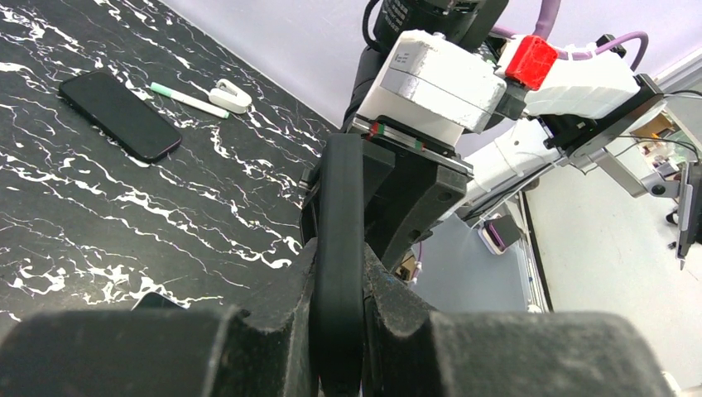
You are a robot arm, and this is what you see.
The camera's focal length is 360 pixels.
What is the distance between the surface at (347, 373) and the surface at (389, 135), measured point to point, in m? About 0.130m apart.
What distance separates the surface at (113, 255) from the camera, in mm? Close to 403mm.
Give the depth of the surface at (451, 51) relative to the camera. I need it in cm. About 14.1cm.
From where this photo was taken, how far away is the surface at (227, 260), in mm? Estimated at 482mm.
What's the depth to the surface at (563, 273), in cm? Close to 256.5cm.
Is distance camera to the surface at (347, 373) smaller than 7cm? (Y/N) N
